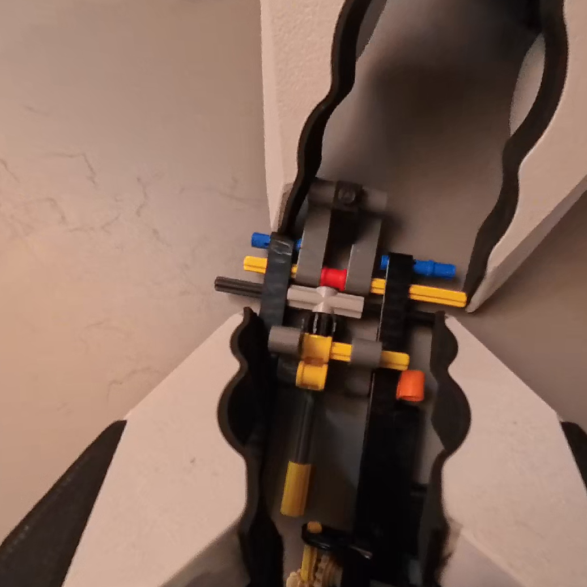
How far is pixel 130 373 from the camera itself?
0.156 metres

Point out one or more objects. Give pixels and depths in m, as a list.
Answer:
- pale table (39, 353): 0.161 m

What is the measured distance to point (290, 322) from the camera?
151mm

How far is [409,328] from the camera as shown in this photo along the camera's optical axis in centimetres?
15.0

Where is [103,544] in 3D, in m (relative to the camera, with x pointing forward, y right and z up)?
(0.066, -0.028, -0.038)

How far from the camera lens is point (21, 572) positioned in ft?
0.208

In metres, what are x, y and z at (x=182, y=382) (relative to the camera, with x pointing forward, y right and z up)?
(0.104, -0.024, -0.022)

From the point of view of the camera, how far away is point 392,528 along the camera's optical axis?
0.125m

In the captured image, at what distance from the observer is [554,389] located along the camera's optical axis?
140 mm

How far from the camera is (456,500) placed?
6.7 centimetres

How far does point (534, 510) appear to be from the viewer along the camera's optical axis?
64mm
